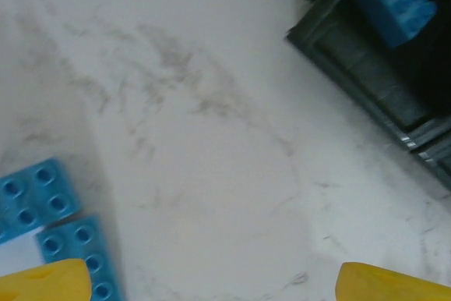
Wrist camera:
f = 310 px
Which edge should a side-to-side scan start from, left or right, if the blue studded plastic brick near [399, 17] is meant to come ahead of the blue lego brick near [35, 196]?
right
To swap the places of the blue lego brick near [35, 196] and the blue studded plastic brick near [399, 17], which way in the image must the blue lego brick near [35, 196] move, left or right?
right
